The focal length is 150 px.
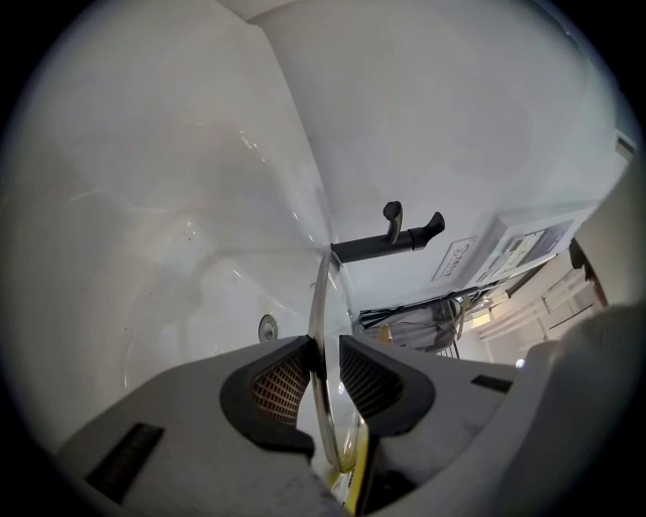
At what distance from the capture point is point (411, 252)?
44.0cm

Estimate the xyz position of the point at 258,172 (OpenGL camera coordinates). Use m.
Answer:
(-0.054, 0.074, -0.113)

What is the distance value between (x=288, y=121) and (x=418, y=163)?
246 millimetres

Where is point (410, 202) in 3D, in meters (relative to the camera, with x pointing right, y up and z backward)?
(0.197, 0.130, -0.307)

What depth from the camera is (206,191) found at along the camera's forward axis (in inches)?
4.40

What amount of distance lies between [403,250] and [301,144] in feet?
0.81

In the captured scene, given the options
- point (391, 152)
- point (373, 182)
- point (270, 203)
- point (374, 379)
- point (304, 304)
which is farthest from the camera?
point (304, 304)

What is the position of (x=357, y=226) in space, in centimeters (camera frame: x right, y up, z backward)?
(8.0, 7.6, -34.4)

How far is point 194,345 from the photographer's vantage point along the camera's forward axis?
11.9 centimetres

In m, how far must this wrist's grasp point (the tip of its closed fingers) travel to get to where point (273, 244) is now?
0.12

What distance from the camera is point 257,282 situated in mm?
224

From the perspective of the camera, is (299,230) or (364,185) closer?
(299,230)

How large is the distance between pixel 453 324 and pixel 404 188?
0.96 meters

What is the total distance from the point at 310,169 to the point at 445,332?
114.6 centimetres

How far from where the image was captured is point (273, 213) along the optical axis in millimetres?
152

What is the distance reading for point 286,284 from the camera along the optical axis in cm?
24.8

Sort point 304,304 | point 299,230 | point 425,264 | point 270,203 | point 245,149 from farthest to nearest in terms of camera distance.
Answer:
point 425,264
point 304,304
point 299,230
point 270,203
point 245,149

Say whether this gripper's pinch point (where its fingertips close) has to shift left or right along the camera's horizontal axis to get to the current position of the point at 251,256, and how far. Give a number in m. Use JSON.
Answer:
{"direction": "left", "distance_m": 0.100}

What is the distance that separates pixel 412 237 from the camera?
0.847 ft

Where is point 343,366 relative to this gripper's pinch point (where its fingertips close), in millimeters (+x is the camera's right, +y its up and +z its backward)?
(6, -19, 19)

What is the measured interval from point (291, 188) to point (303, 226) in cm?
4.8

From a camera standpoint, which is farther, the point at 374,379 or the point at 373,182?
the point at 373,182

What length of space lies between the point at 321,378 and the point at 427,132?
0.37m

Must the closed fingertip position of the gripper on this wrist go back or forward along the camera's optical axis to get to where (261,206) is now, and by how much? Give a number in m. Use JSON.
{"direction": "forward", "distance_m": 0.032}

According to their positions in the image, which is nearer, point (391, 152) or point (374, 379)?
point (374, 379)

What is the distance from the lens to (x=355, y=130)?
198 mm

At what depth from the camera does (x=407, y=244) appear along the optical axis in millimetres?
263
